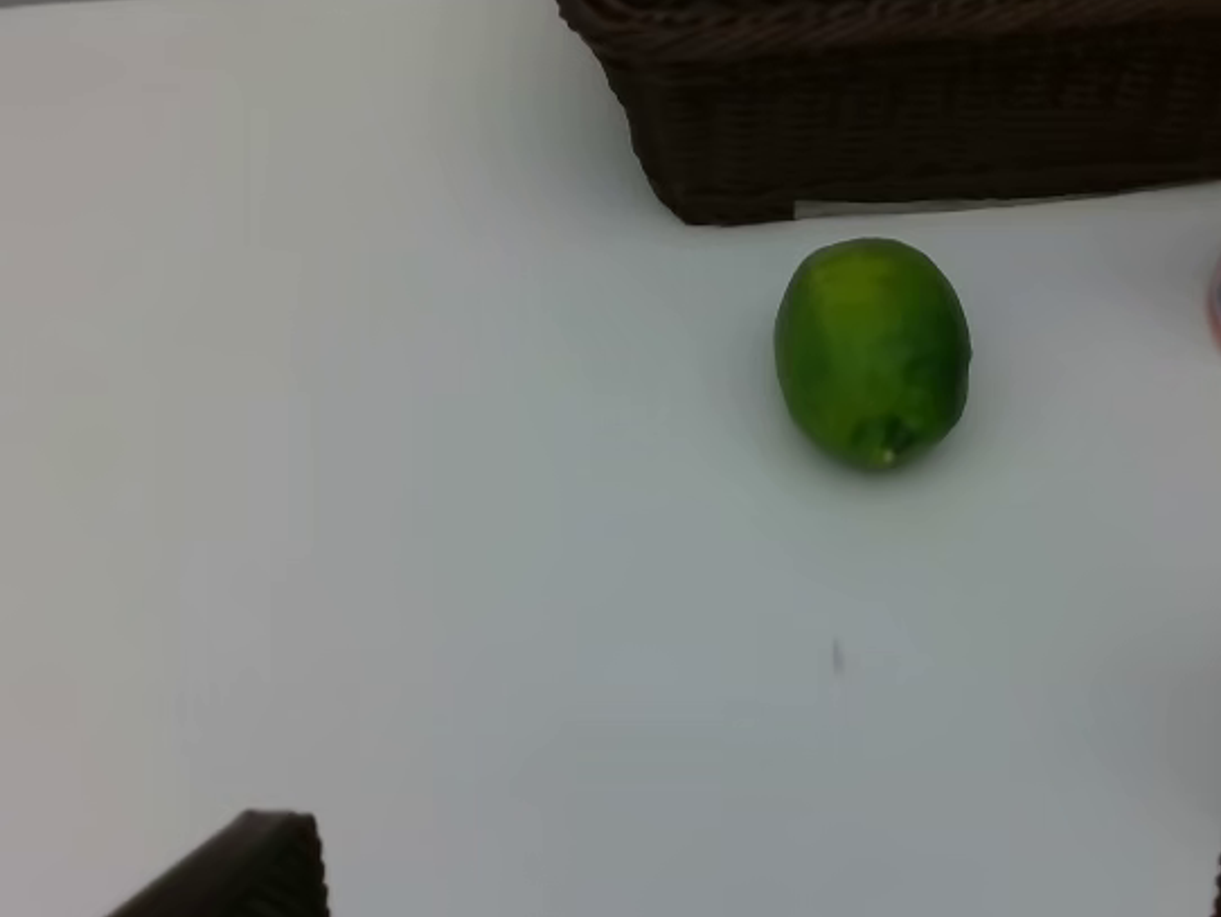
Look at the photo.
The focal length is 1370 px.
[request] Would a person facing the camera need to reach to their left to get the green fruit at (872, 341)?
[reply] Yes.
[request] If this picture were projected onto a screen, which side would the green fruit at (872, 341) be on for the audience in front: right or left?
[reply] Right.
